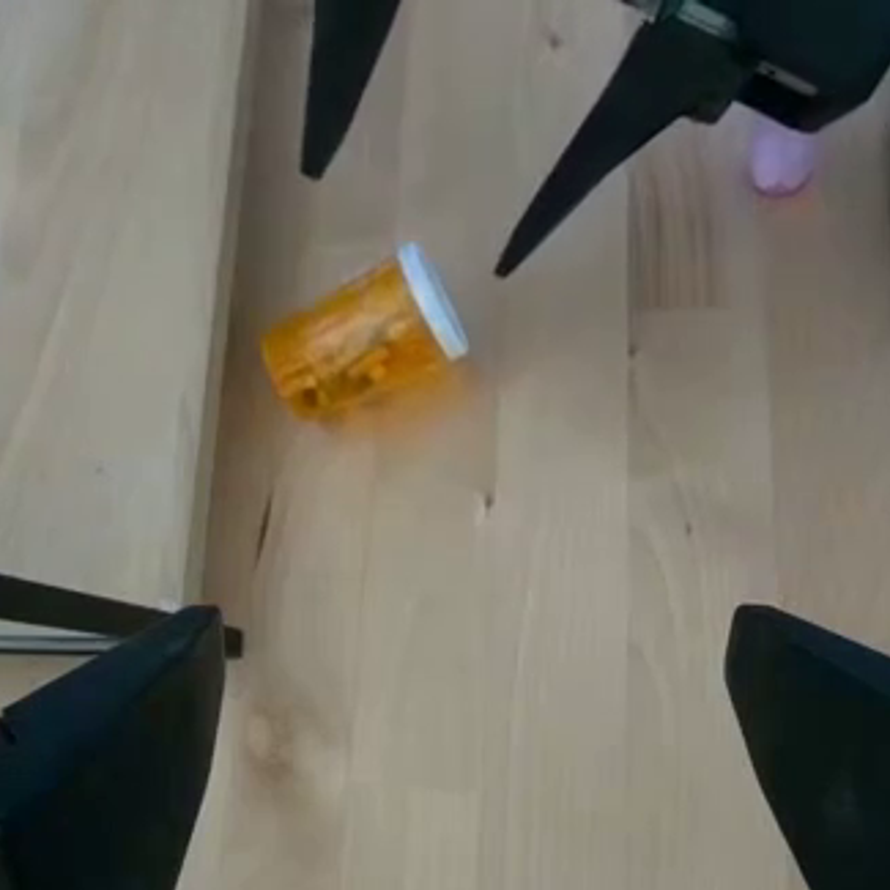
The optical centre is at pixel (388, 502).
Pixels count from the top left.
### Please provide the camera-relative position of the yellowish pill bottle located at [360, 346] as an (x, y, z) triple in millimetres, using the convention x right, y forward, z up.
(-10, 316, 55)

